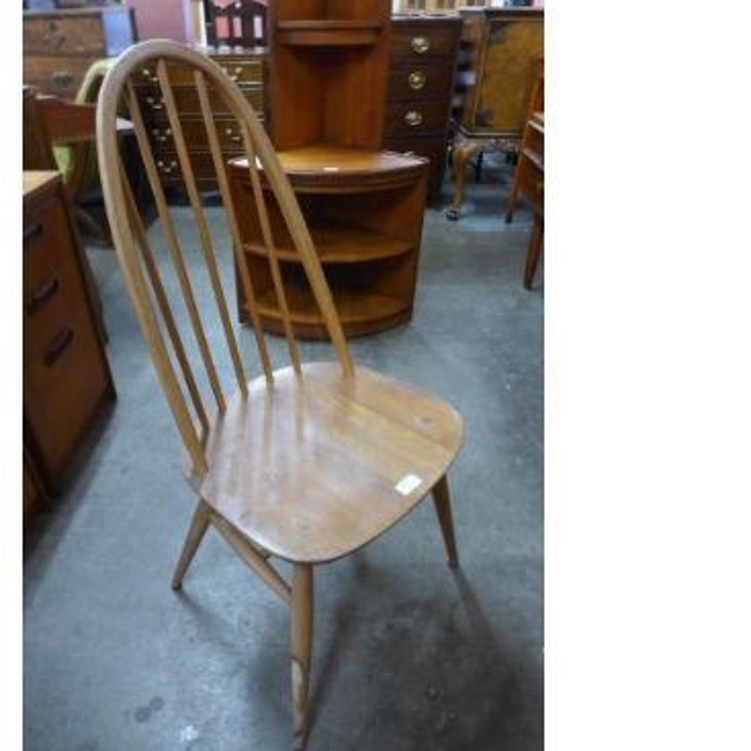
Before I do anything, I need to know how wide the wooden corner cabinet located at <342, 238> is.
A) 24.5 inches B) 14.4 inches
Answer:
A
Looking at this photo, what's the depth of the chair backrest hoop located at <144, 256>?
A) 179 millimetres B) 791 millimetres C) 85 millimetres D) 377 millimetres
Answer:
B
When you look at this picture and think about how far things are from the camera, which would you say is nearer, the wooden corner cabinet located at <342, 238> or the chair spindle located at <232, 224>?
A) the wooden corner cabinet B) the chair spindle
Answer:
B
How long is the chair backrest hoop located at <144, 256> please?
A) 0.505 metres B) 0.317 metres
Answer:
A
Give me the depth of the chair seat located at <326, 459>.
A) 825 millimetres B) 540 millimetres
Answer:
A
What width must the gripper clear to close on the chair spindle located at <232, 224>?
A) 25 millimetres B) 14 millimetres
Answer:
B
